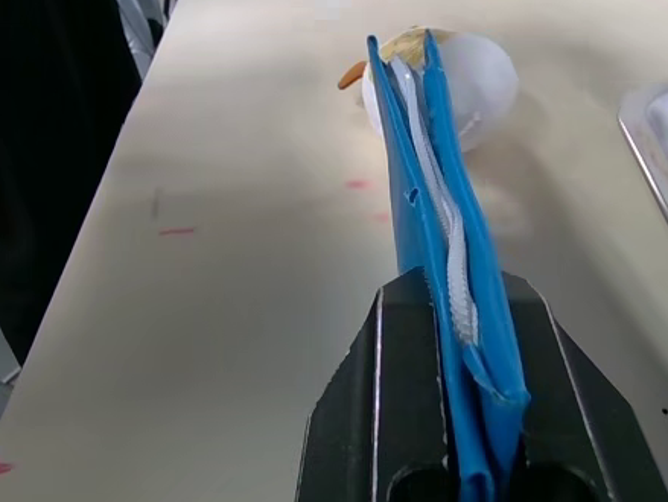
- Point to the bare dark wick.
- I don't see a bare dark wick.
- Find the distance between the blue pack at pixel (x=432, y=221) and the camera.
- Approx. 3.5 inches
